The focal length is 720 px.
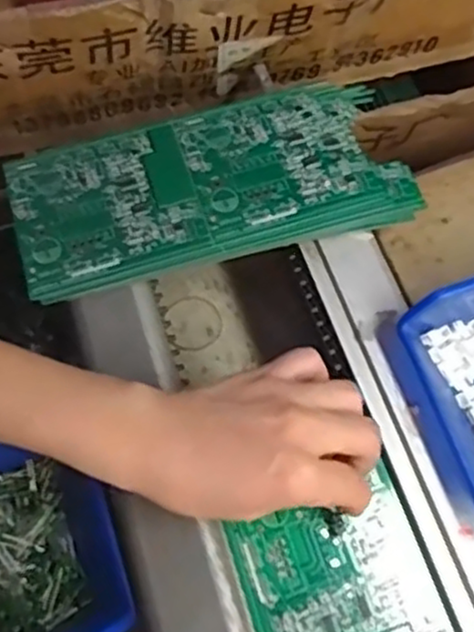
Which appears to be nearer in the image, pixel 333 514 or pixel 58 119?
pixel 333 514

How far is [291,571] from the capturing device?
403 millimetres

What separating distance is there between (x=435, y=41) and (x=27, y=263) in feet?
1.190

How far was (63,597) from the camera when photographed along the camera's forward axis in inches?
16.66

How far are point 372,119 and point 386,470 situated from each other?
0.285m

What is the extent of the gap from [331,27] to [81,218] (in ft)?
0.722

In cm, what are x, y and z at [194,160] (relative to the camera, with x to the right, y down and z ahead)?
(-2.7, -9.9, 43.7)

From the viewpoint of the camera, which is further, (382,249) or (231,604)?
(382,249)

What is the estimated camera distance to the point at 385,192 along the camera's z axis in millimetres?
439

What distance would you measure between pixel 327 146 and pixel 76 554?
28.5 cm

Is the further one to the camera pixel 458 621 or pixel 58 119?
pixel 58 119

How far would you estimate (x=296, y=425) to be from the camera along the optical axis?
1.152 ft

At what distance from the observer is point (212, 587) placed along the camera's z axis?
1.259 feet

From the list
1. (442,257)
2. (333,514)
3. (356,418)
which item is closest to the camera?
(356,418)

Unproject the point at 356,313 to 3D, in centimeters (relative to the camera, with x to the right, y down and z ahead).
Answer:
(7.1, -0.5, 44.0)

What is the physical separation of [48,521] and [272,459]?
0.168 m

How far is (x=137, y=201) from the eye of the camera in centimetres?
42.8

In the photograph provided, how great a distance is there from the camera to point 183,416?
356 millimetres

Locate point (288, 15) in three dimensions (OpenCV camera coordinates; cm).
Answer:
(3.4, -20.0, 44.7)

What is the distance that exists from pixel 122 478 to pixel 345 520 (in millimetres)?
130

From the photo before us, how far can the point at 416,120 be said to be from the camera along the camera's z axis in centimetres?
58.2

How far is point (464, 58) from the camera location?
1.917 feet

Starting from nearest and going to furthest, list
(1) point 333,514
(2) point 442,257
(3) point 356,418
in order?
(3) point 356,418, (1) point 333,514, (2) point 442,257
